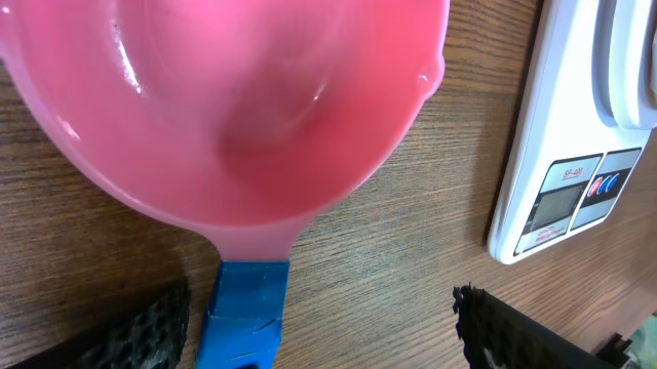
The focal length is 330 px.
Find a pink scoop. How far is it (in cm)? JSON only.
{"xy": [227, 107], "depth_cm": 8.6}
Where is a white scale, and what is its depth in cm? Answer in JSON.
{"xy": [587, 121], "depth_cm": 16.6}
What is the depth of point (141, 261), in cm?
8.8
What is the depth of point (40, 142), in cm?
7.0
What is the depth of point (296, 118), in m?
0.09
